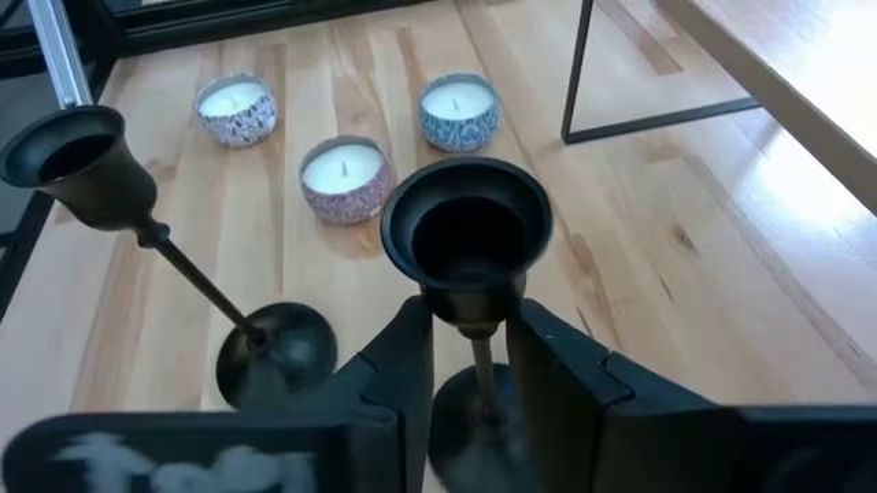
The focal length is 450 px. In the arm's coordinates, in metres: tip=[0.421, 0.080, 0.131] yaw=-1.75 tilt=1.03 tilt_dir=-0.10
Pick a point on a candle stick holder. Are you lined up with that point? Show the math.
Candle stick holder: pixel (466, 238)
Going straight down, the gripper lands at: (496, 449)
Gap right in the picture: about -0.001 m
Gap up in the picture: about 0.010 m
Picture right, in the arm's axes = (cos(yaw), sin(yaw)) = (cos(-1.75), sin(-1.75)) = (-0.178, -0.984)
Picture up, in the arm's axes = (-sin(yaw), cos(yaw)) = (0.984, -0.178)
Move = gap right * picture right + gap up * picture up = -0.001 * (-0.178, -0.984) + 0.010 * (0.984, -0.178) = (0.010, -0.001) m
New position = tip + move = (0.421, 0.080) + (0.010, -0.001) = (0.431, 0.079) m
Distance to move = sqrt(0.010^2 + (-0.001)^2) = 0.010 m
Lined up (within 0.02 m)? 0.010 < 0.02, so yes
